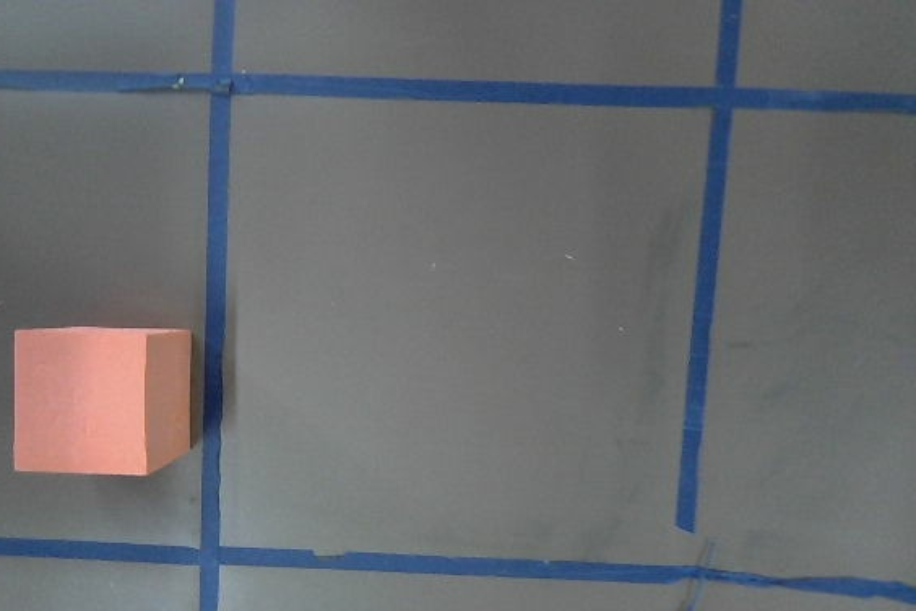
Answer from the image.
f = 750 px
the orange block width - 79 millimeters
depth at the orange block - 330 millimeters
